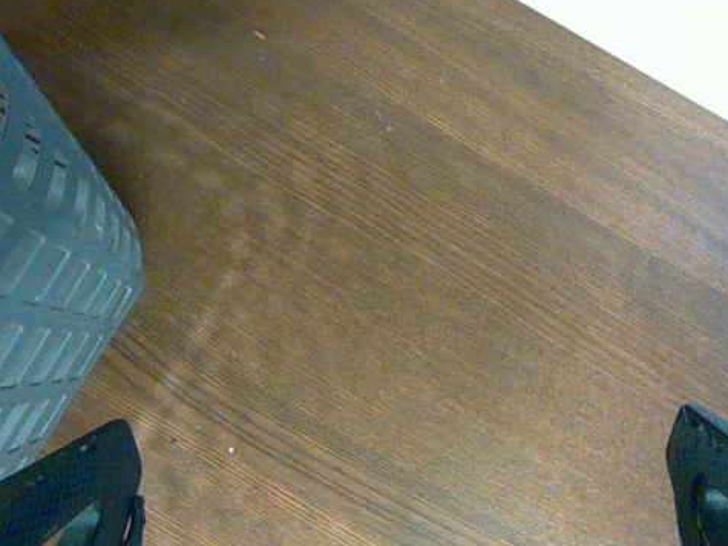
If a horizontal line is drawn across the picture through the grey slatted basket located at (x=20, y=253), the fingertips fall below it.
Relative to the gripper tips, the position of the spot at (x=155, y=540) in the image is lower.
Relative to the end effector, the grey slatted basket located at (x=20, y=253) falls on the left.
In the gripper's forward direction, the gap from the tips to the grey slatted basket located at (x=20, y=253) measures 3.7in.
